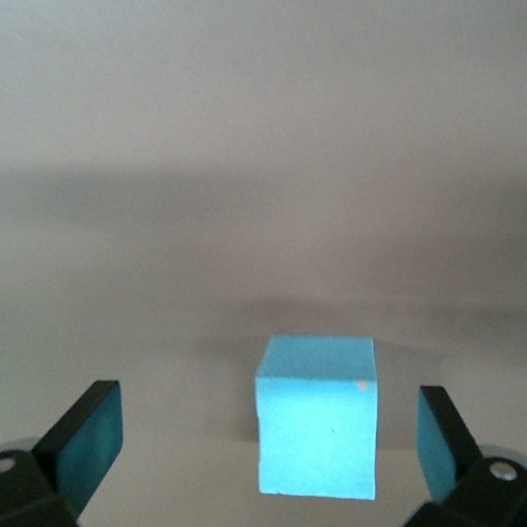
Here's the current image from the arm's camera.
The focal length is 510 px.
* **the light blue block at x=316, y=391 width:** 57 mm
* **the light blue block at x=316, y=391 span:** 79 mm
* **the light blue block at x=316, y=391 depth (from camera):** 241 mm
